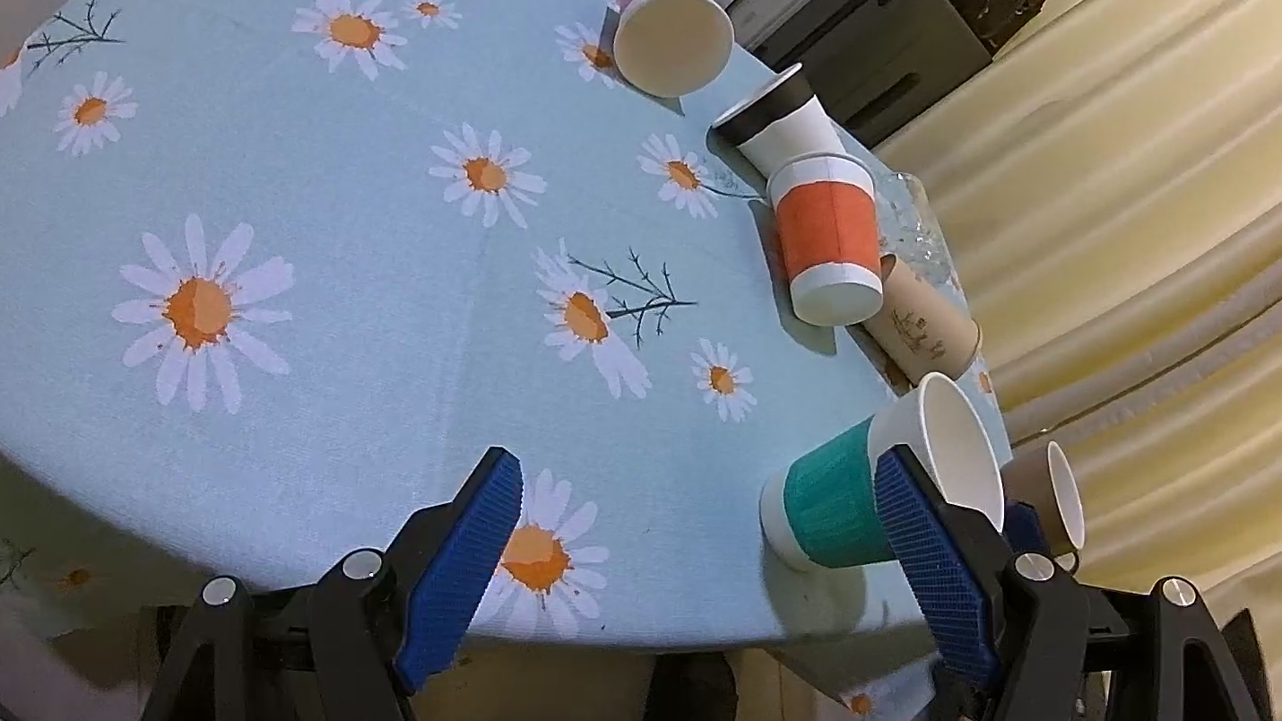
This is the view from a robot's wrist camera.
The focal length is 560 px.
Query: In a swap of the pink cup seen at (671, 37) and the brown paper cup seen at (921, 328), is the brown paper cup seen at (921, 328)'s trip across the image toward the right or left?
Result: left
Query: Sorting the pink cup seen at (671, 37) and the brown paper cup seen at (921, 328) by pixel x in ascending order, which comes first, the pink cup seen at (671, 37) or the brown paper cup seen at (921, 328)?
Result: the pink cup
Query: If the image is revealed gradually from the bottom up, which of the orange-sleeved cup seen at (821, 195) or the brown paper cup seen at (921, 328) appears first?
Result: the brown paper cup
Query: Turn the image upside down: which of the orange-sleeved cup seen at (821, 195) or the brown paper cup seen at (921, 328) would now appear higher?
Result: the brown paper cup
